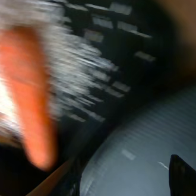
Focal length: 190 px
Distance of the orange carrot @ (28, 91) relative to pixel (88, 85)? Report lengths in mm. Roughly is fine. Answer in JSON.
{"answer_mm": 51}

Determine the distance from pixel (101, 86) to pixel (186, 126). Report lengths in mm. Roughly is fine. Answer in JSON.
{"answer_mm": 98}

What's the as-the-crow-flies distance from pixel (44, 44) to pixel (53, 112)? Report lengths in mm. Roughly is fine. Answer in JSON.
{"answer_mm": 60}

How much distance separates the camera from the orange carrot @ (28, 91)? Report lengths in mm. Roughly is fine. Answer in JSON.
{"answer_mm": 142}

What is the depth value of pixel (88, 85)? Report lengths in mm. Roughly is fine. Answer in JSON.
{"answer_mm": 173}

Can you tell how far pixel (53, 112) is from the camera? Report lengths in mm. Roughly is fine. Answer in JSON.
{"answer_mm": 182}

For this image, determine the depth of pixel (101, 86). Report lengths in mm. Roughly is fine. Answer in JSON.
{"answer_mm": 174}

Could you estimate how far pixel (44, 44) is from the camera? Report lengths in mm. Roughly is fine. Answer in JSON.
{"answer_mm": 157}

